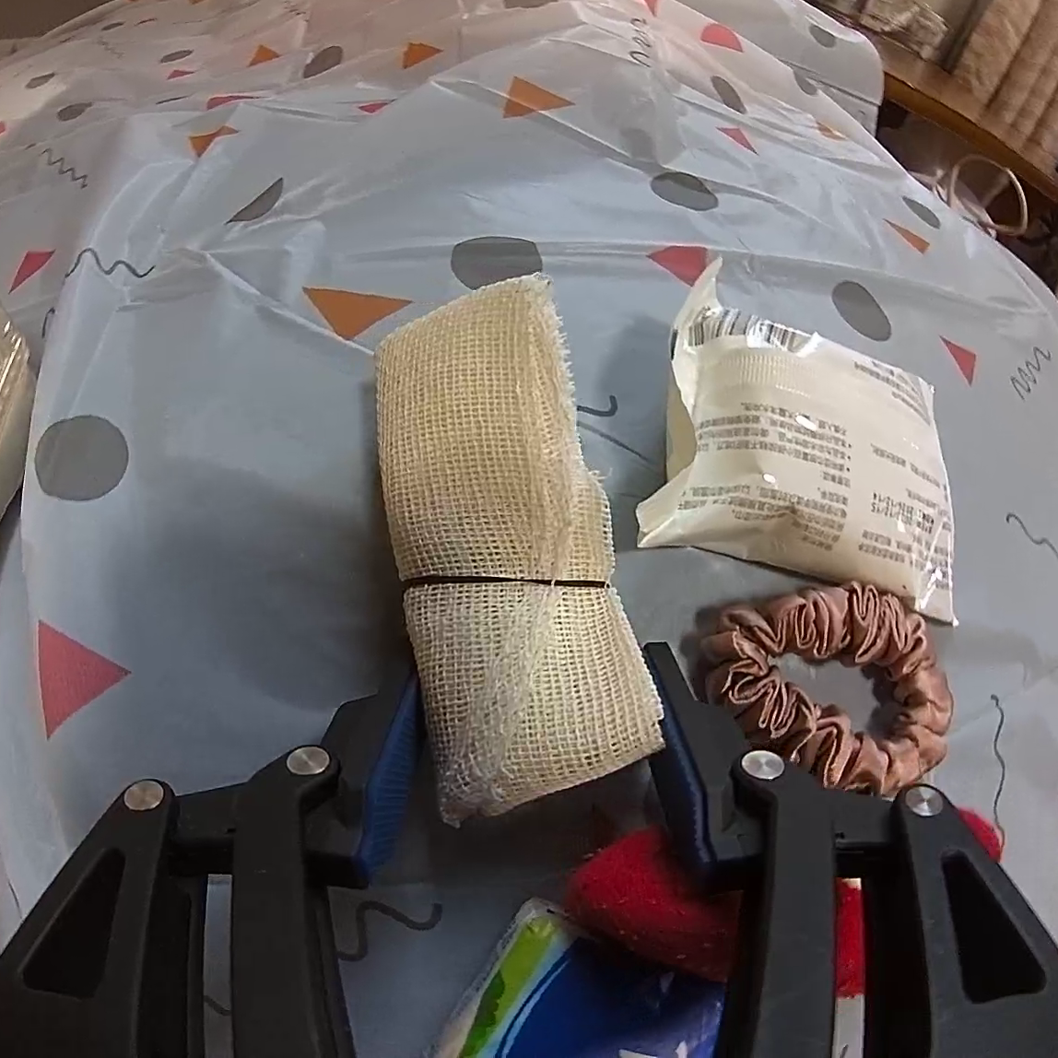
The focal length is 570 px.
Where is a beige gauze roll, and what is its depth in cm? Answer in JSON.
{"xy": [492, 460], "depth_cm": 10.6}
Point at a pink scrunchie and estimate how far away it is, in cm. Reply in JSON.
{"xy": [824, 672], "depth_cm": 13.0}
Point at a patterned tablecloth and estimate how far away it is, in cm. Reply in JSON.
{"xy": [225, 506], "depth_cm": 13.0}
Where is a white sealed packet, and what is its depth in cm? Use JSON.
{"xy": [805, 460], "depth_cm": 12.3}
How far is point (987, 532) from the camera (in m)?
0.160
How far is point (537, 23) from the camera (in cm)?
21.6
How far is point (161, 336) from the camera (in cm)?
14.9
